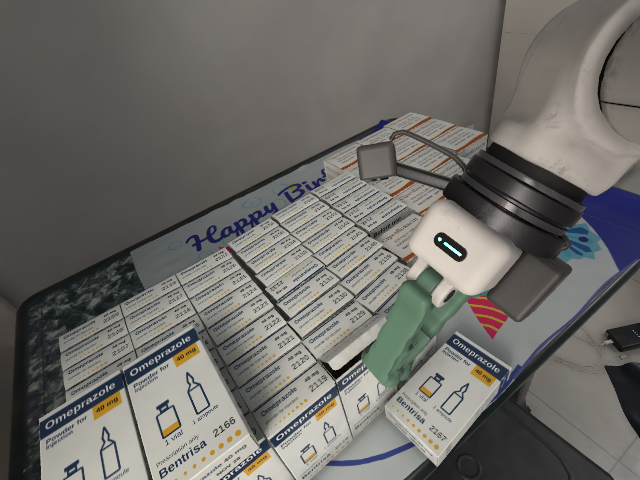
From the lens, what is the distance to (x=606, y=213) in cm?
52.9

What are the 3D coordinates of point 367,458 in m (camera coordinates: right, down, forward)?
(0.046, 0.211, 0.347)

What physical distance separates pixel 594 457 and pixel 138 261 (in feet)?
3.751

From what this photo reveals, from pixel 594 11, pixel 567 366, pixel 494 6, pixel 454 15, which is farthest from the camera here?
pixel 494 6

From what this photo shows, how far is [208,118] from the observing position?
2.816 ft

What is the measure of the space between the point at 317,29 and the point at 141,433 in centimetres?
94.0

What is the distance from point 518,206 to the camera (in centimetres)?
17.6

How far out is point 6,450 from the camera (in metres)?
0.555

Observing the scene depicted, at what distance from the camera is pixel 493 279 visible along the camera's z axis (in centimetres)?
18.0

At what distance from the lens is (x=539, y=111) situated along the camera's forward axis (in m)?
0.168

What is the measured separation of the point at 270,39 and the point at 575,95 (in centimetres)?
84.6

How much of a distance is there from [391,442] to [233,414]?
0.597 feet

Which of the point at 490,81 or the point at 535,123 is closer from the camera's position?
the point at 535,123

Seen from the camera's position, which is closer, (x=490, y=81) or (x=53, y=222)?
(x=53, y=222)

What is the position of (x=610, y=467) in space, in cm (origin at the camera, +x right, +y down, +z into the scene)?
(69.8, 54.7, 86.5)

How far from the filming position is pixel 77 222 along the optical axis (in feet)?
2.638

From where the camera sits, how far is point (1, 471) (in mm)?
524

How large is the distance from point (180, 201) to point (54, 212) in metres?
0.261

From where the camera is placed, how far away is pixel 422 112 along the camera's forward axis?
125.5cm

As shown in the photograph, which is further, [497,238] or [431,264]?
[431,264]

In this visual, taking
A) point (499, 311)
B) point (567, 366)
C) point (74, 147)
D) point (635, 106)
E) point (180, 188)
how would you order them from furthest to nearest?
point (567, 366) > point (180, 188) > point (74, 147) > point (499, 311) > point (635, 106)

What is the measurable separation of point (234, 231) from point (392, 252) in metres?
0.367

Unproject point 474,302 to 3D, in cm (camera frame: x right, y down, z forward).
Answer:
(19.6, 7.9, 45.7)
